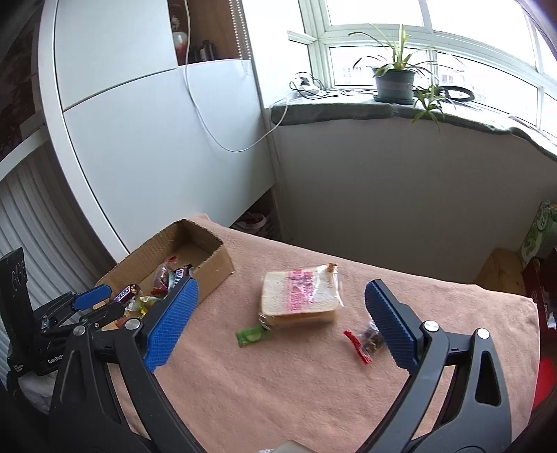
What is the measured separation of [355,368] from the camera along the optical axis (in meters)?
0.201

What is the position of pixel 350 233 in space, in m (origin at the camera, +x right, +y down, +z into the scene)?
(0.287, 0.053, 0.838)

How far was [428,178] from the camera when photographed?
0.548 metres

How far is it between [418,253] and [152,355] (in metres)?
0.885

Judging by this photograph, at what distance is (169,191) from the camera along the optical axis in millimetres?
484

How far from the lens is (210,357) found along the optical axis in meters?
0.240

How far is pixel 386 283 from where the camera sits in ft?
0.948

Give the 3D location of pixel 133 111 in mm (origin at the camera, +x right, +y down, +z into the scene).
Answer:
(-321, -238, 342)

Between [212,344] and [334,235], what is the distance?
721 millimetres

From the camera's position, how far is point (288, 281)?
11.52 inches

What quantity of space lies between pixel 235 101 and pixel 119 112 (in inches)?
14.99

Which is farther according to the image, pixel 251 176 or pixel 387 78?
pixel 251 176

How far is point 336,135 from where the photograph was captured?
64.1 cm

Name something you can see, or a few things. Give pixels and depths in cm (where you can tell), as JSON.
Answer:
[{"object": "potted plant", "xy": [393, 83], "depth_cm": 48.7}, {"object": "small red-edged dark snack packet", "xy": [366, 342], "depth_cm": 21.5}, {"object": "cable", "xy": [234, 151]}, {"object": "green candy", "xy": [252, 335], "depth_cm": 26.0}, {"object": "pink cloth-covered table", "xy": [313, 383], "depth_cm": 19.8}, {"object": "bagged sandwich", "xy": [300, 291], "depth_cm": 26.9}]

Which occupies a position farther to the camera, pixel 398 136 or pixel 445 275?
pixel 445 275

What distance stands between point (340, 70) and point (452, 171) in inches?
40.93

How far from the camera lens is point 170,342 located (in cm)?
7.3

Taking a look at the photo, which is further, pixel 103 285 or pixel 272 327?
pixel 272 327
